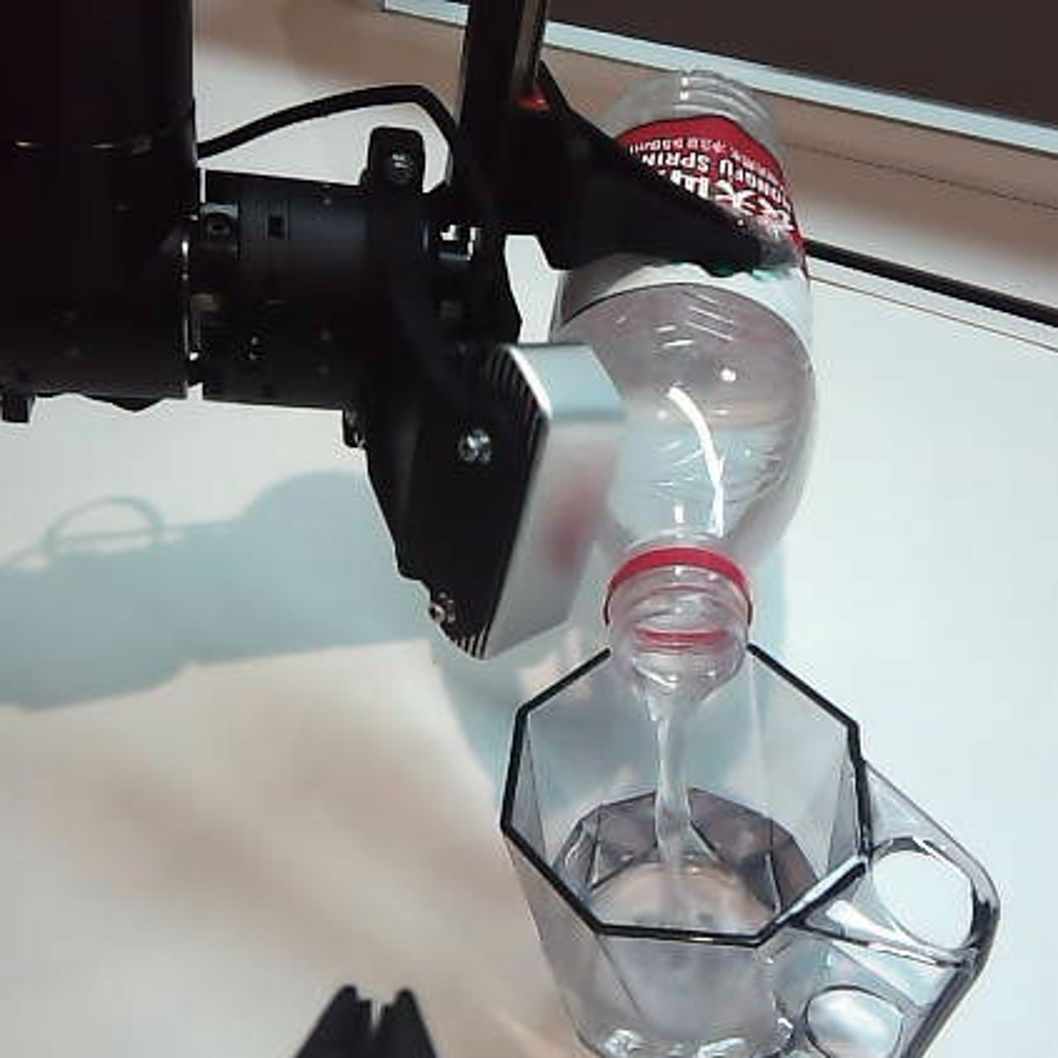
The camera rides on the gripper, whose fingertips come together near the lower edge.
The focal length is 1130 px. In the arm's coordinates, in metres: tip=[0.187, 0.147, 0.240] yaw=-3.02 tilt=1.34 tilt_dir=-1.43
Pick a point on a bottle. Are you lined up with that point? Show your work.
Bottle: at (696, 373)
Where the gripper would land if it went straight down: below the picture
Offset right in the picture ≈ 0.050 m
Offset up in the picture ≈ 0.193 m
Picture right, in the arm's axes = (cos(yaw), sin(yaw)) = (cos(-3.02), sin(-3.02)) = (-0.993, -0.121)
Picture up, in the arm's axes = (-sin(yaw), cos(yaw)) = (0.121, -0.993)
Move = offset right × picture right + offset up × picture up = 0.050 × (-0.993, -0.121) + 0.193 × (0.121, -0.993) = (-0.026, -0.198) m
Goal = tip + move = (0.187, 0.147) + (-0.026, -0.198) = (0.161, -0.051) m
Distance to move = √((-0.026)² + (-0.198)²) = 0.200 m
Lined up (within 0.02 m)? 0.200 ≥ 0.02, so no
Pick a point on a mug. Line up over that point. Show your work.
Mug: at (696, 876)
Where the gripper would land if it went straight down: below the picture
Offset right in the picture ≈ 0.051 m
Offset up in the picture ≈ 0.141 m
Picture right, in the arm's axes = (cos(yaw), sin(yaw)) = (cos(-3.02), sin(-3.02)) = (-0.993, -0.121)
Picture up, in the arm's axes = (-sin(yaw), cos(yaw)) = (0.121, -0.993)
Move = offset right × picture right + offset up × picture up = 0.051 × (-0.993, -0.121) + 0.141 × (0.121, -0.993) = (-0.034, -0.146) m
Goal = tip + move = (0.187, 0.147) + (-0.034, -0.146) = (0.153, 0.001) m
Distance to move = √((-0.034)² + (-0.146)²) = 0.150 m
Already lined up (within 0.02 m)? 0.150 ≥ 0.02, so no
